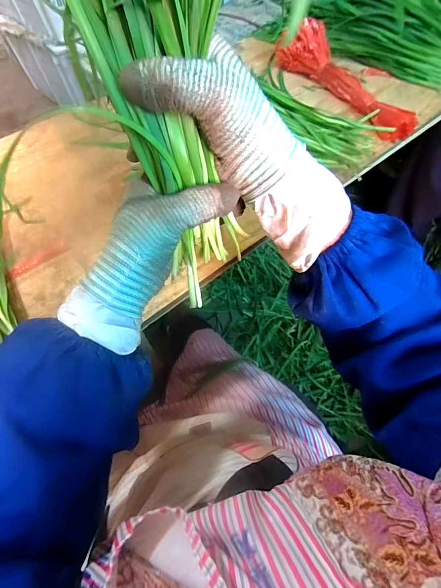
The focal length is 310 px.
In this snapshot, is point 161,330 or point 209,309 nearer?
point 161,330

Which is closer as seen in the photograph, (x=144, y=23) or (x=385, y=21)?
(x=144, y=23)

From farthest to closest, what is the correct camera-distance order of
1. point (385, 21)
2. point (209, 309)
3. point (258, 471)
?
point (209, 309) > point (385, 21) > point (258, 471)

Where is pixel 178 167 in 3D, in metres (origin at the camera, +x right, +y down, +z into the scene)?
(-0.029, -0.088, 0.216)

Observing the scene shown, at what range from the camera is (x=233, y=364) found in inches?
22.22

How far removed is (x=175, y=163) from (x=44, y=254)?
0.933ft

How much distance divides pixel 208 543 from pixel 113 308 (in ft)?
0.544

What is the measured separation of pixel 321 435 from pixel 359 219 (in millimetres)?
338

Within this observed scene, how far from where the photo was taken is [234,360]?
57.4 centimetres

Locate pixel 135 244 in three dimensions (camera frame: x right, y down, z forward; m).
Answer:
(-0.058, -0.034, 0.213)

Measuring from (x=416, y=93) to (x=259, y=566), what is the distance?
78.5cm

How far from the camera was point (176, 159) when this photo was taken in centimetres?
21.2

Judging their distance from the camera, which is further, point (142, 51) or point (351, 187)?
point (351, 187)

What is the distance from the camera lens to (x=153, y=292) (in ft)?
0.808

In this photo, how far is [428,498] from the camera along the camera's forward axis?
17.8 centimetres

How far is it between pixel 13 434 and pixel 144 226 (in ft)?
0.507

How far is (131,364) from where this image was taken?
0.750ft

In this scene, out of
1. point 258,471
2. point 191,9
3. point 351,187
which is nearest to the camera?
point 191,9

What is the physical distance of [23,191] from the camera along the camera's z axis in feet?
1.546

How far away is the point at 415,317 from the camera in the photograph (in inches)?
9.08

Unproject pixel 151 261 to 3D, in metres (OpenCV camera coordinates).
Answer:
(-0.049, -0.023, 0.219)

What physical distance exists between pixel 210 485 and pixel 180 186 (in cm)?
26.2

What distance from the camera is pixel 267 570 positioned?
18.4 cm
